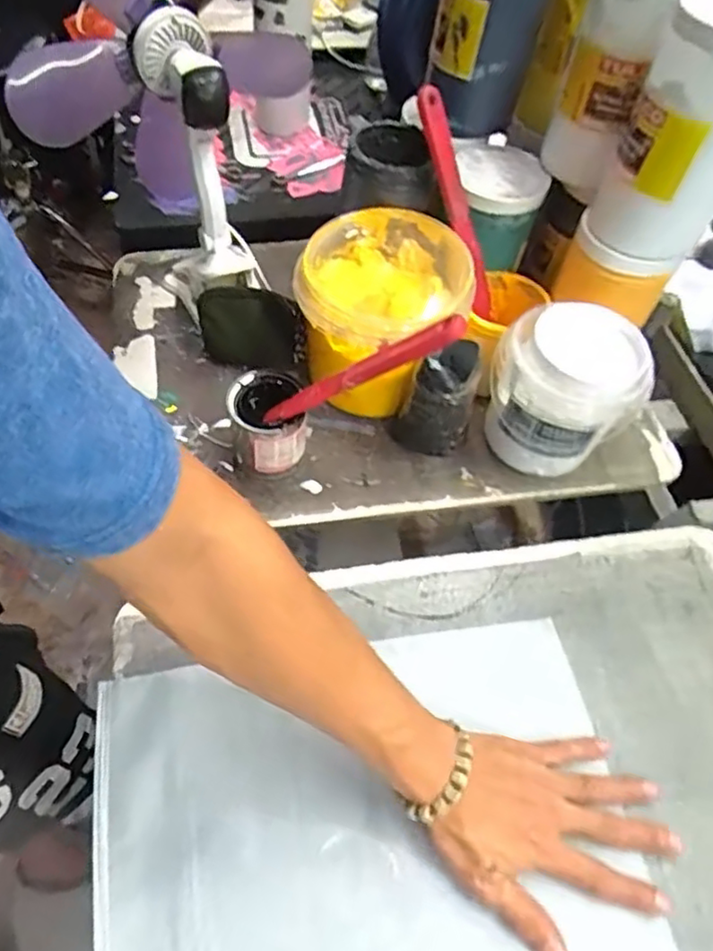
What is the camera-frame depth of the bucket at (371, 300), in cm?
65.5
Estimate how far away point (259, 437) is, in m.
0.59
